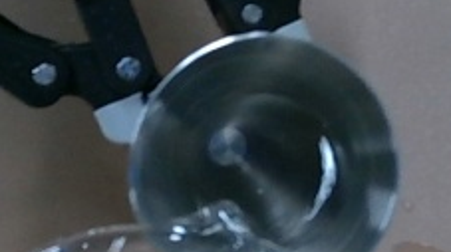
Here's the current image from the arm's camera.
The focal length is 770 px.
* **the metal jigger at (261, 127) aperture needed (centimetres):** 5.4
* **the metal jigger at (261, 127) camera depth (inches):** 6.3
